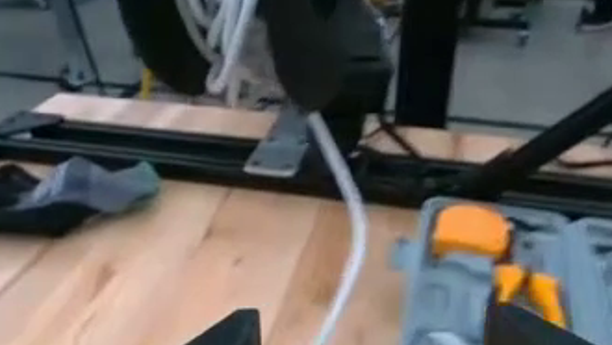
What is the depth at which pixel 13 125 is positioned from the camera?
705mm

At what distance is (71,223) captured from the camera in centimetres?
54.4

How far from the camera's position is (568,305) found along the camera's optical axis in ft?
1.40

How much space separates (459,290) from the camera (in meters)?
0.45

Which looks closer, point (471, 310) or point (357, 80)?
point (471, 310)

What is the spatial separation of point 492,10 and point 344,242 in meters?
3.52

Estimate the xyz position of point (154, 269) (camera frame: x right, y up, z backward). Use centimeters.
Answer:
(-12.5, -8.2, -49.9)

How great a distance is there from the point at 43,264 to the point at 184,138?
0.22m

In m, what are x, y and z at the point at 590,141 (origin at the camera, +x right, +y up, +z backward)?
(0.339, 0.036, -0.711)

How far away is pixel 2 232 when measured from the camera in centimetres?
54.6

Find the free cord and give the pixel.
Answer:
(353, 262)

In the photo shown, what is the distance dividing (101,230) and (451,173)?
33.9 cm

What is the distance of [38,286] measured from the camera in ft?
1.57

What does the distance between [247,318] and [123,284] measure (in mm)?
417

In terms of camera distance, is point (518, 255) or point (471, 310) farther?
point (518, 255)

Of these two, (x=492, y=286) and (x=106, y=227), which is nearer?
(x=492, y=286)

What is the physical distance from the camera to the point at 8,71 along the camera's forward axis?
302.2cm

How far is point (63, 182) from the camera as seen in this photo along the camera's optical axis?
53.8 cm
